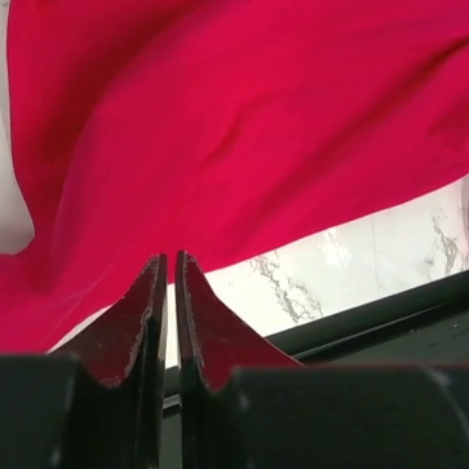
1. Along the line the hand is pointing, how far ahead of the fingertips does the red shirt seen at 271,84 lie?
roughly 16.9 cm
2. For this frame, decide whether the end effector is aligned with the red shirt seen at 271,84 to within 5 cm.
no
